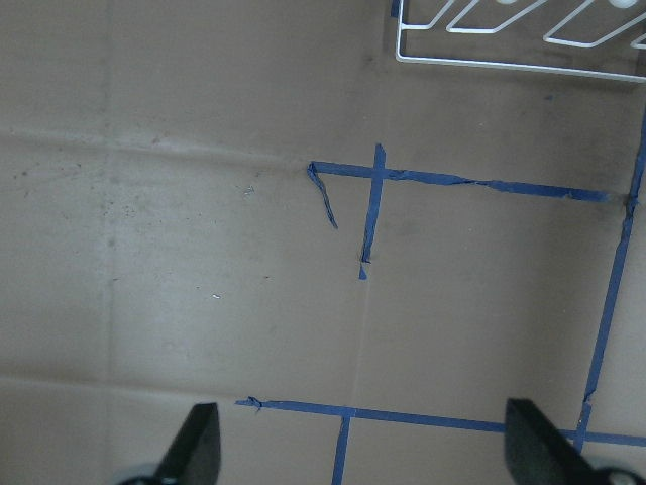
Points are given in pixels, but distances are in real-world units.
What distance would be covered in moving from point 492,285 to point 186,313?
296 millimetres

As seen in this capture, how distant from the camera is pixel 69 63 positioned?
41.8 centimetres

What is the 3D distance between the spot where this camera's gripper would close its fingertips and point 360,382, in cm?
31.8

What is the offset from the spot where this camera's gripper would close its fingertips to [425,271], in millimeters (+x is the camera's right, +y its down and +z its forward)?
(84, -30, 287)

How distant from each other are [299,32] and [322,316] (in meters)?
0.260

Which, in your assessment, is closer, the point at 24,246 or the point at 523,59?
the point at 523,59

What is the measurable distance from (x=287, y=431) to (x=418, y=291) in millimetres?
196

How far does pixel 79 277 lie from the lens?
453 mm

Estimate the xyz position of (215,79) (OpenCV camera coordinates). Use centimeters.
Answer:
(-9.8, -14.6, 41.9)

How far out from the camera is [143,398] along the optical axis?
1.554 feet

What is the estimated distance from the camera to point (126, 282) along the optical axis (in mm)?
453

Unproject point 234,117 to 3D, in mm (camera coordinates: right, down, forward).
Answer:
(-82, -113, 425)

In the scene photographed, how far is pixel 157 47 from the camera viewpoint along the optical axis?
41.5 centimetres

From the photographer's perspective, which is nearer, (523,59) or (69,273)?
(523,59)

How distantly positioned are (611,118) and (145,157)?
423mm

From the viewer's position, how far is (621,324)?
453mm

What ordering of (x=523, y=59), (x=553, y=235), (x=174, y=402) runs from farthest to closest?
(x=174, y=402) > (x=553, y=235) > (x=523, y=59)

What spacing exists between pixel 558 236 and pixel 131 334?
42.1 centimetres

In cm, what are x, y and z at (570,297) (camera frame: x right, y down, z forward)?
(23.5, 5.3, 44.9)

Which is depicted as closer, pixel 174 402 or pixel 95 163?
pixel 95 163

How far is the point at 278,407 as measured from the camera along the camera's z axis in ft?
1.552

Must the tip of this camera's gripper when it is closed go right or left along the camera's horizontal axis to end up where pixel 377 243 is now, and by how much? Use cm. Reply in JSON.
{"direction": "right", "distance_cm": 3.7}

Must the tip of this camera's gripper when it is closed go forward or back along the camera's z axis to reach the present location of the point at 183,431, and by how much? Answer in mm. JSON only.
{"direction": "back", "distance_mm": 34}

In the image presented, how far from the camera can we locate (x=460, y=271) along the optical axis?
446 mm

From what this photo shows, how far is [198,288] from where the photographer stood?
453 mm

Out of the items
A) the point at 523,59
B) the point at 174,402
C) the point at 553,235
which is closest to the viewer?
the point at 523,59

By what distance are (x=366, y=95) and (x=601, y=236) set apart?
255 mm
